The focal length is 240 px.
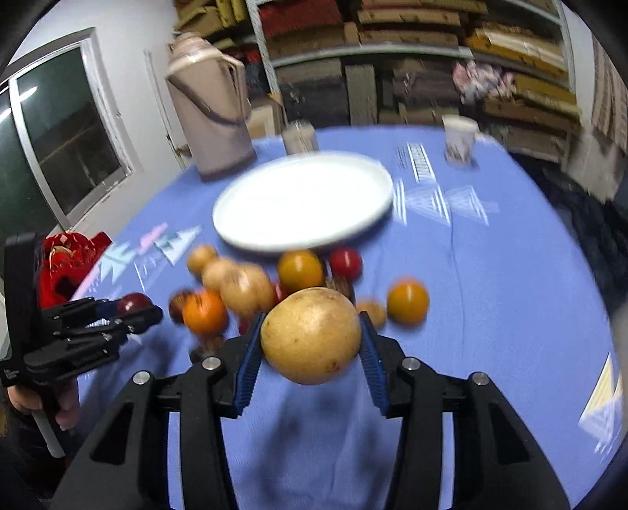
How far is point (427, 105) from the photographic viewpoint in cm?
100.2

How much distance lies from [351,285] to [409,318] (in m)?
0.069

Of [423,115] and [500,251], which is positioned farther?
[423,115]

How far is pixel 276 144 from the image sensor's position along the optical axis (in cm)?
60.4

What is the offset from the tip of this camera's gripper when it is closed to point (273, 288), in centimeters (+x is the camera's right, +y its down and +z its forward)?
(-3.1, -1.1, 6.5)

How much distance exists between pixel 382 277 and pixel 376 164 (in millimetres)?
196

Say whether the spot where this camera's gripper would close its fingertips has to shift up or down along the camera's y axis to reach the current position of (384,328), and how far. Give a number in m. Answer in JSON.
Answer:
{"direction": "down", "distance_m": 0.024}

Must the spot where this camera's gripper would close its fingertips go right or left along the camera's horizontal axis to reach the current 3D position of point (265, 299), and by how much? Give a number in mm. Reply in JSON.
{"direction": "left", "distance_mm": 36}

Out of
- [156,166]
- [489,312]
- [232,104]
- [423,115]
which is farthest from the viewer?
[156,166]

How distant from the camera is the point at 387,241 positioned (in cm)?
26.9

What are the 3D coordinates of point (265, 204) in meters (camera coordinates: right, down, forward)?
(-0.070, -0.084, 0.366)

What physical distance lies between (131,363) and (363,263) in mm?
294

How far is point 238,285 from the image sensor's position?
0.582 ft

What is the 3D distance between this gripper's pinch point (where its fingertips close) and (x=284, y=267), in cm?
8.1

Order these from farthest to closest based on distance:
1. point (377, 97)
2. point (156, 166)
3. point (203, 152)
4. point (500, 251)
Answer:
point (156, 166)
point (377, 97)
point (203, 152)
point (500, 251)

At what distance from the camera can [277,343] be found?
0.301 ft

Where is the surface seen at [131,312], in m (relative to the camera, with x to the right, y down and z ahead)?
(-0.156, 0.047, 0.163)

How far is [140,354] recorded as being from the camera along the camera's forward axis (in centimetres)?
21.3

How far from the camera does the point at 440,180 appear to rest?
1.126 feet

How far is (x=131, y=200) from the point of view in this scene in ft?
3.682

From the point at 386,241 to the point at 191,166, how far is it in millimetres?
669

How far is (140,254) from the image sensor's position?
1.209ft

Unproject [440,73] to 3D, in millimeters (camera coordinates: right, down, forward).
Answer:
(686, -976, 847)

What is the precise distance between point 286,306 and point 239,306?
0.285 ft

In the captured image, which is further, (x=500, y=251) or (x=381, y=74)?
(x=381, y=74)

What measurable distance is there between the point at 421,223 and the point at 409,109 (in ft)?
3.834
